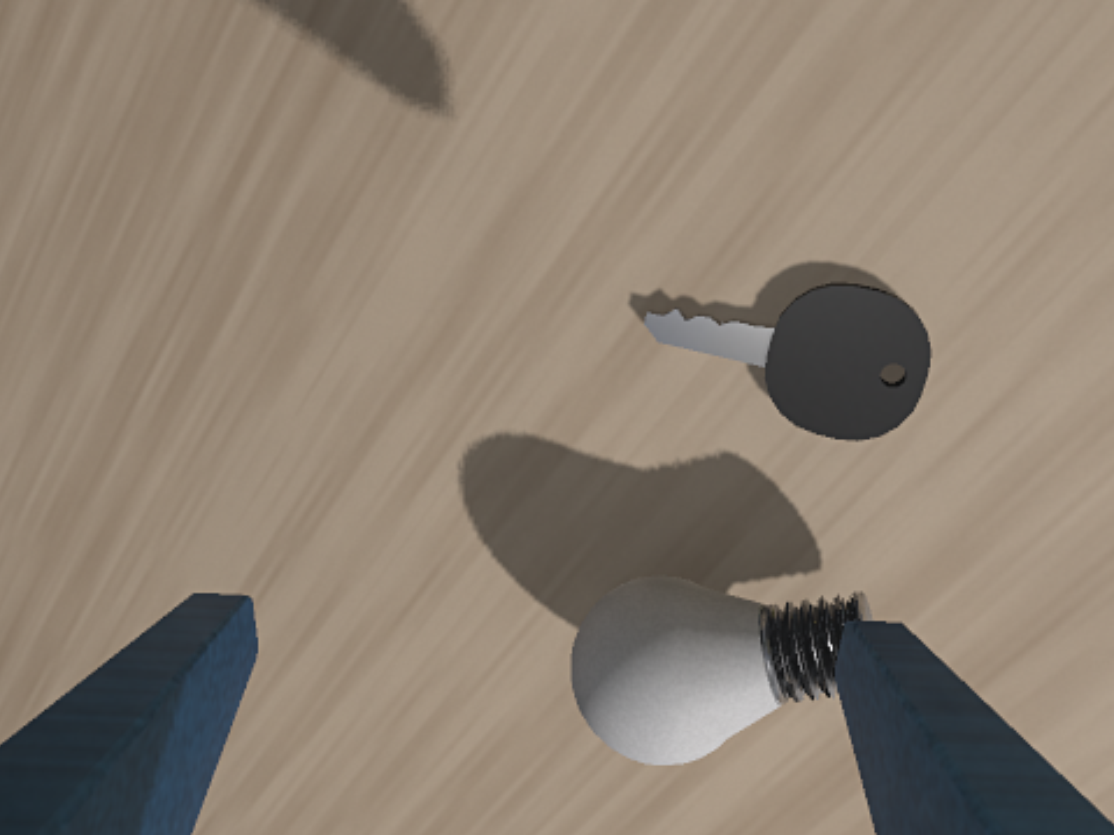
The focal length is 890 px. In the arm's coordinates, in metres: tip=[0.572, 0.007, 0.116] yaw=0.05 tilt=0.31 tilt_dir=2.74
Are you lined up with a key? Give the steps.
Key: at (822, 357)
Spot straight below the gripper: (669, 432)
Offset right in the picture ~ 0.025 m
Offset up in the picture ~ 0.018 m
Picture right, in the arm's axes = (cos(yaw), sin(yaw)) = (cos(0.05), sin(0.05)) = (0.999, 0.050)
Picture up, in the arm's axes = (-sin(yaw), cos(yaw)) = (-0.050, 0.999)
Move = offset right * picture right + offset up * picture up = 0.025 * (0.999, 0.050) + 0.018 * (-0.050, 0.999) = (0.024, 0.019) m
New position = tip + move = (0.572, 0.007) + (0.024, 0.019) = (0.596, 0.026) m
Length of the move = sqrt(0.024**2 + 0.019**2) = 0.031 m
Lined up (within 0.02 m)? 0.031 >= 0.02, so no
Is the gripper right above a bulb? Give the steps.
Bulb: at (698, 664)
Spot straight below the gripper: (669, 432)
Offset right in the picture ~ 0.012 m
Offset up in the picture ~ -0.029 m
Picture right, in the arm's axes = (cos(yaw), sin(yaw)) = (cos(0.05), sin(0.05)) = (0.999, 0.050)
Picture up, in the arm's axes = (-sin(yaw), cos(yaw)) = (-0.050, 0.999)
Move = offset right * picture right + offset up * picture up = 0.012 * (0.999, 0.050) + (-0.029) * (-0.050, 0.999) = (0.013, -0.028) m
New position = tip + move = (0.572, 0.007) + (0.013, -0.028) = (0.585, -0.021) m
Length of the move = sqrt(0.013**2 + (-0.028)**2) = 0.031 m
Lined up (within 0.02 m)? 0.031 >= 0.02, so no
